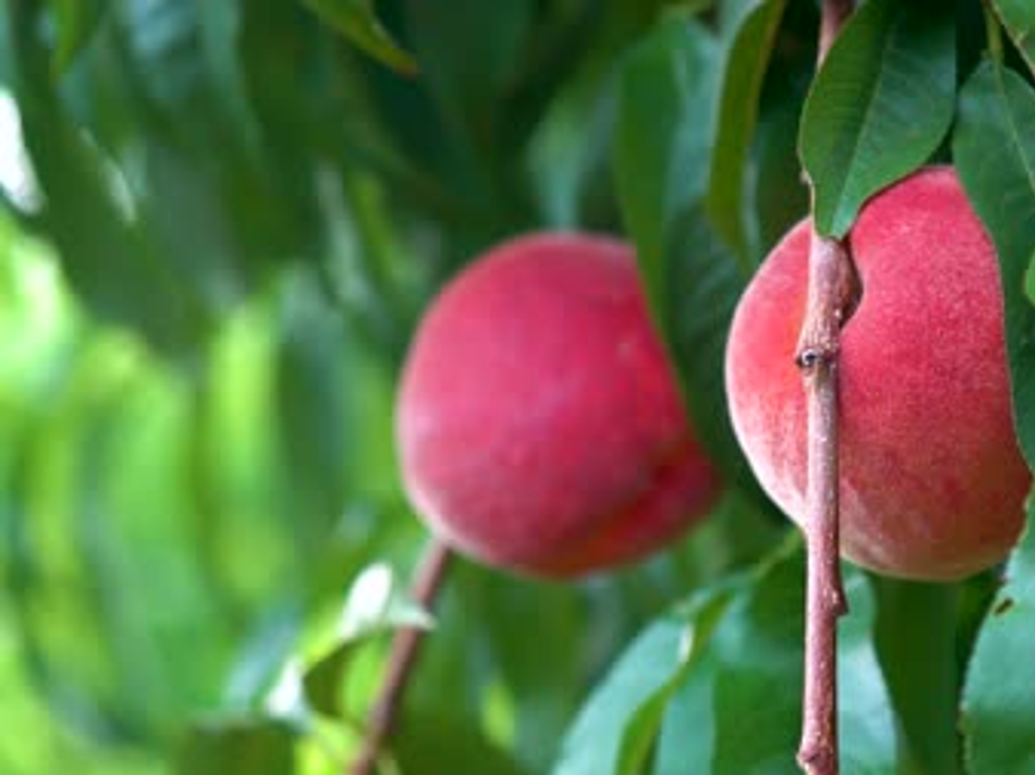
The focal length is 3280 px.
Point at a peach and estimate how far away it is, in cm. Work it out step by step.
Location: (895, 387)
Edges: (871, 200), (920, 577)
Apparent span = sqrt((920 - 871)^2 + (577 - 200)^2) = 380 px
True span ≈ 6.9 cm
Depth = focal length * true span / apparent span = 3280 * 6.9 / 380 = 59.6 cm
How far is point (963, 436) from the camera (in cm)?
59.1
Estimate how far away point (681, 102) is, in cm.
76.7
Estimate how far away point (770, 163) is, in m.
0.70
